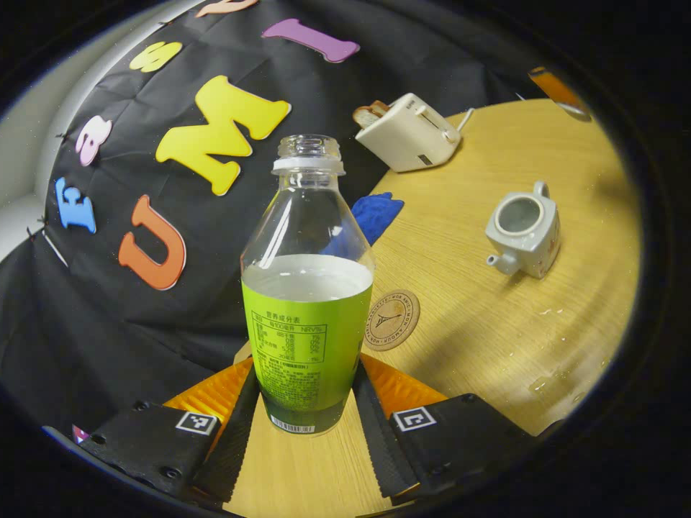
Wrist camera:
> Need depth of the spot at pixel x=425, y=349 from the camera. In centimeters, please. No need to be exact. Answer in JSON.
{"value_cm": 23}
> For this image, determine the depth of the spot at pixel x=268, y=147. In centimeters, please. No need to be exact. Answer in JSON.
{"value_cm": 47}
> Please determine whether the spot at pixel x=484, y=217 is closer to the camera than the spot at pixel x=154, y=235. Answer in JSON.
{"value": true}
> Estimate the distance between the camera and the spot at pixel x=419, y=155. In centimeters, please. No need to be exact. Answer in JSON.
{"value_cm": 38}
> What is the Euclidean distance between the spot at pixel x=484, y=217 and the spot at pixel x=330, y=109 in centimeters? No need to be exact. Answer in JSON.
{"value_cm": 45}
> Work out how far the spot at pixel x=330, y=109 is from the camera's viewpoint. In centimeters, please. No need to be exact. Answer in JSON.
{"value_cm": 45}
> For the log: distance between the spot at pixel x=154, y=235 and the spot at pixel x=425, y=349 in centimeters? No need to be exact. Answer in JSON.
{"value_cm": 72}
